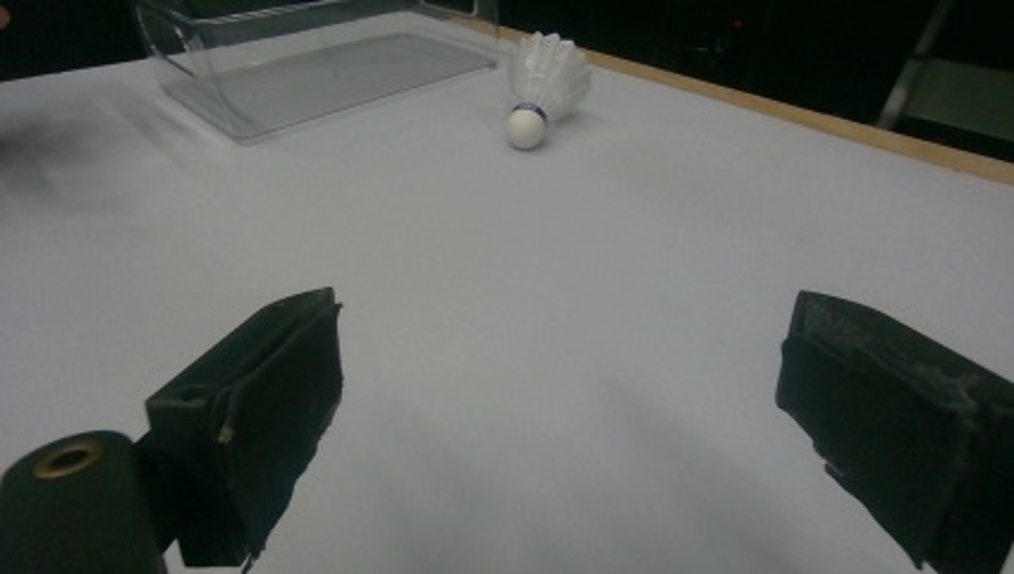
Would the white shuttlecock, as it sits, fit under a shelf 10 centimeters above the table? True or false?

true

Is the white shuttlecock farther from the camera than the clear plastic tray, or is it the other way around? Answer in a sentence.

I'd go with the clear plastic tray.

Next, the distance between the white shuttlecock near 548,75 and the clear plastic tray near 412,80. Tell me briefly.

Best guess: 14.0 centimeters.

